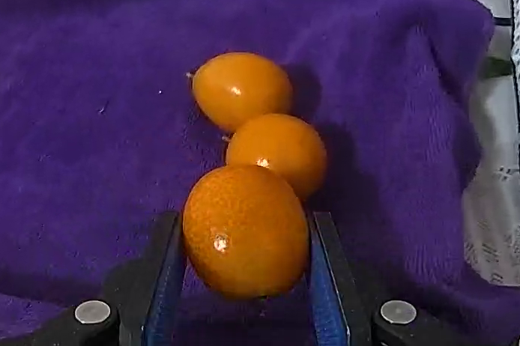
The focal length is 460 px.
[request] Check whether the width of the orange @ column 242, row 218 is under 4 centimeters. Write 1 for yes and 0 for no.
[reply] 1
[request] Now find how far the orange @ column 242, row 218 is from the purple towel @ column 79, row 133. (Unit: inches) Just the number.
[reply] 5.0
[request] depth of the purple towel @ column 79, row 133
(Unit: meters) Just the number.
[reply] 0.206
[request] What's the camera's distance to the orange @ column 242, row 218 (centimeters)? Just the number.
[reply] 10.3
